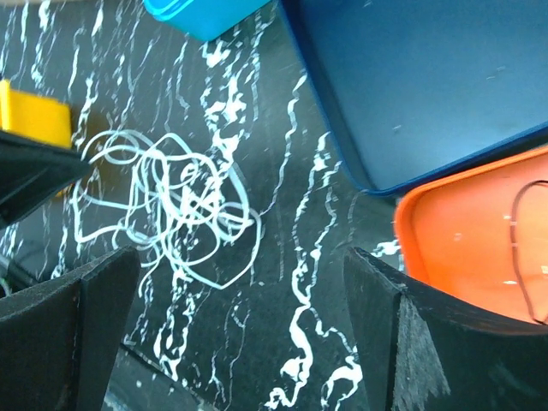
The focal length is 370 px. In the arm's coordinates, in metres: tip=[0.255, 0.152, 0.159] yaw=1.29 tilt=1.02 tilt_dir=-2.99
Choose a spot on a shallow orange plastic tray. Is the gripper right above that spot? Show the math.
Shallow orange plastic tray: at (455, 217)
Where the gripper would land: (356, 235)
Error right in the image ≈ 0.064 m
Error up in the image ≈ 0.013 m
Image right, in the arm's axes = (cos(yaw), sin(yaw)) = (cos(1.29), sin(1.29)) = (0.277, 0.961)
Image up, in the arm's axes = (-sin(yaw), cos(yaw)) = (-0.961, 0.277)
Move = error right · image right + error up · image up = 0.064 · (0.277, 0.961) + 0.013 · (-0.961, 0.277) = (0.005, 0.065) m
Target = tip + move = (0.255, 0.152) + (0.005, 0.065) = (0.260, 0.217) m
Distance to move = √(0.005² + 0.065²) = 0.065 m
Lined up (within 0.02 m)? 0.065 ≥ 0.02, so no
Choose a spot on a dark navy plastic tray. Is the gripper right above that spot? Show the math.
Dark navy plastic tray: at (452, 80)
Where the gripper would land: (356, 235)
Error right in the image ≈ 0.064 m
Error up in the image ≈ 0.100 m
Image right, in the arm's axes = (cos(yaw), sin(yaw)) = (cos(1.29), sin(1.29)) = (0.277, 0.961)
Image up, in the arm's axes = (-sin(yaw), cos(yaw)) = (-0.961, 0.277)
Move = error right · image right + error up · image up = 0.064 · (0.277, 0.961) + 0.100 · (-0.961, 0.277) = (-0.078, 0.089) m
Target = tip + move = (0.255, 0.152) + (-0.078, 0.089) = (0.177, 0.241) m
Distance to move = √((-0.078)² + 0.089²) = 0.118 m
Lined up (within 0.02 m)? 0.118 ≥ 0.02, so no
